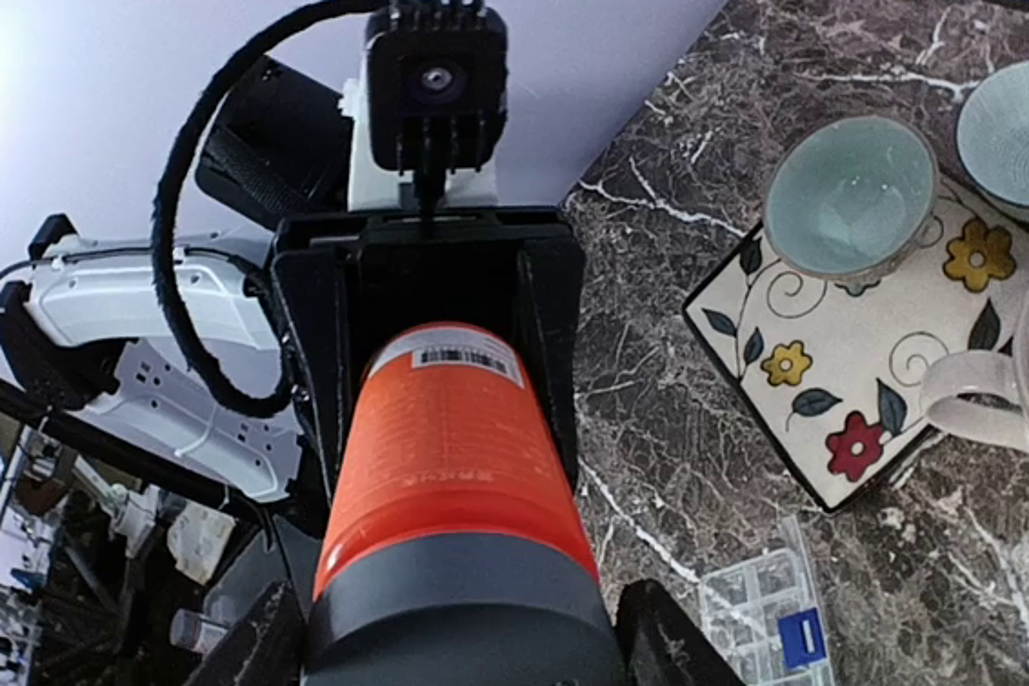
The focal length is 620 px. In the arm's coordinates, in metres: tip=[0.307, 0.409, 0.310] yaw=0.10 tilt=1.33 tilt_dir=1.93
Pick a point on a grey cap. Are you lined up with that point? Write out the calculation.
Grey cap: at (459, 643)
Where the gripper would land if lowered vertically: (463, 614)
Gap right in the picture ≈ 0.011 m
Gap up in the picture ≈ -0.008 m
Picture right, in the arm's axes = (cos(yaw), sin(yaw)) = (cos(0.10), sin(0.10)) = (0.995, 0.100)
Picture up, in the arm's axes = (-sin(yaw), cos(yaw)) = (-0.100, 0.995)
Move = gap right × picture right + gap up × picture up = 0.011 × (0.995, 0.100) + (-0.008) × (-0.100, 0.995) = (0.012, -0.007) m
Goal = tip + move = (0.307, 0.409) + (0.012, -0.007) = (0.319, 0.402) m
Length of the move = √(0.012² + (-0.007)²) = 0.014 m
Lined up (within 0.02 m)? 0.014 < 0.02, so yes
